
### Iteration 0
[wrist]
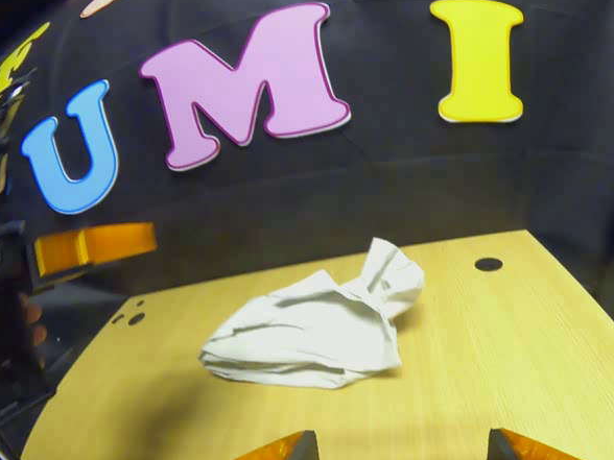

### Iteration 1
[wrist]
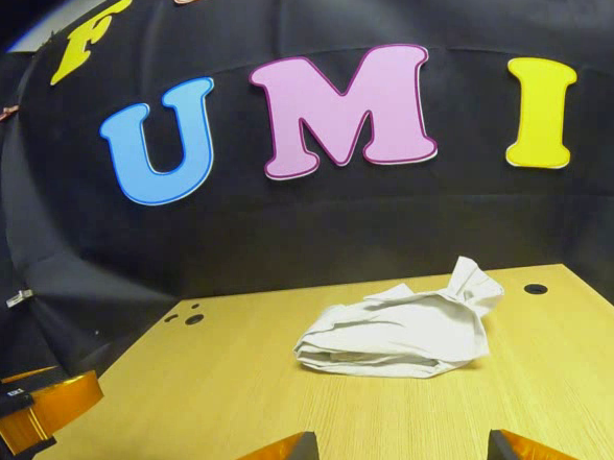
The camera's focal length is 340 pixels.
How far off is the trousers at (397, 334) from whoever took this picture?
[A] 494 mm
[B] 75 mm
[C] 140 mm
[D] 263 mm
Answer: A
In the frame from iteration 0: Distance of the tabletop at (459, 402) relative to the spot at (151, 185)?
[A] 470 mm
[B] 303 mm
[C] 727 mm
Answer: C
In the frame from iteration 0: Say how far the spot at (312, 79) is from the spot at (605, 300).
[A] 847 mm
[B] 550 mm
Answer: A
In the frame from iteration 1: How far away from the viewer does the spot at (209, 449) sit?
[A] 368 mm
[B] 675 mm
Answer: A
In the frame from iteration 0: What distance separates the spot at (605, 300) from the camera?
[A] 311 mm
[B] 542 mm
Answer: B
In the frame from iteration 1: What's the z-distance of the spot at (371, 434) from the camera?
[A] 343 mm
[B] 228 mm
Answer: A
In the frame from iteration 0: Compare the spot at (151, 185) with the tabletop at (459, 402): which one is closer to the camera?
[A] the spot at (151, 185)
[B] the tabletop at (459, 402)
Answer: B
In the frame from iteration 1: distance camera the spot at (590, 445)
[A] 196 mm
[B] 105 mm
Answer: A
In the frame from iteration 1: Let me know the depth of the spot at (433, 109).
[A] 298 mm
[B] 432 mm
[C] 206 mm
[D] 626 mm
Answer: D
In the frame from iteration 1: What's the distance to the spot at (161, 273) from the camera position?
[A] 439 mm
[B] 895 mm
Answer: B
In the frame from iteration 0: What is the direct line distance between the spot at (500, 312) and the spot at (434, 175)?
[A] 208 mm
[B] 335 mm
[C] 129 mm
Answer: B
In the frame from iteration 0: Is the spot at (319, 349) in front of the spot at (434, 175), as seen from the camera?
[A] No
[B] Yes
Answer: B
